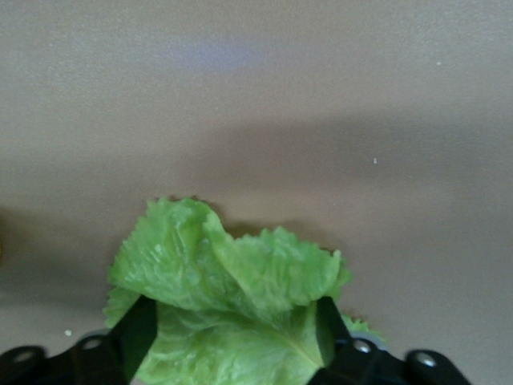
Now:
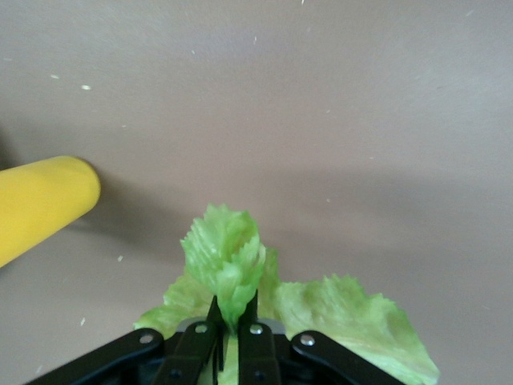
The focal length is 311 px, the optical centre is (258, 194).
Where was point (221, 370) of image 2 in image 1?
moved
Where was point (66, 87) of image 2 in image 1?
out of view
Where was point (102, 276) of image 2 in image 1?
hidden
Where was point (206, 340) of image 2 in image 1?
on the gripper
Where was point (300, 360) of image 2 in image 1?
on the gripper
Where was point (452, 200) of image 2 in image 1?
out of view
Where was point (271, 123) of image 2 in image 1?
[241, 47]
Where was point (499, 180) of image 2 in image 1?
out of view
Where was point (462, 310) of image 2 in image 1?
out of view
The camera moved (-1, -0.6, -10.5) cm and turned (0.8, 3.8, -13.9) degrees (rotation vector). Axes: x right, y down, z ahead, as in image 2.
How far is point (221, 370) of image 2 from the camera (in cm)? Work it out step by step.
In image 1: it moved, so can't triangulate
Depth by eye ≈ 12.9 cm
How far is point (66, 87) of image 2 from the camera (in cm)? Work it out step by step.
In image 1: out of view, so can't triangulate
Depth by eye ≈ 22.3 cm
